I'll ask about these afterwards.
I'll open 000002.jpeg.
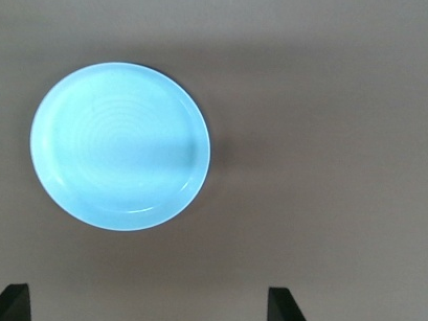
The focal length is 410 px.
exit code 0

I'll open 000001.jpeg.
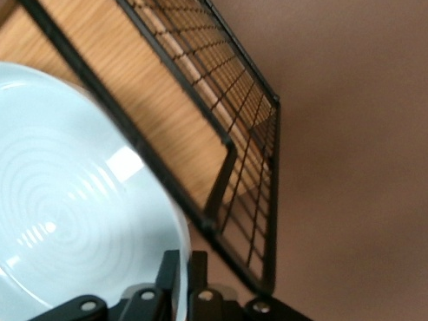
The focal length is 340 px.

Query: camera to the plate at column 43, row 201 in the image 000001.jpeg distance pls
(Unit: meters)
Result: Depth: 0.188 metres.
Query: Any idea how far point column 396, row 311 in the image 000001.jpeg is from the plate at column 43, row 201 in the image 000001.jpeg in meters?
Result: Straight line: 0.386 metres.
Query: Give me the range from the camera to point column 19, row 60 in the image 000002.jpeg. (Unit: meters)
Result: 0.390 metres or so.
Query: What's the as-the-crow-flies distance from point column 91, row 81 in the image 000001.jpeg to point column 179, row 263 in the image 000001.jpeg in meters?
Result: ~0.097 metres
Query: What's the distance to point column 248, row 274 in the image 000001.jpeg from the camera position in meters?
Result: I'd say 0.092 metres.
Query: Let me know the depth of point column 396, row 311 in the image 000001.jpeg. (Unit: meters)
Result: Roughly 0.381 metres.
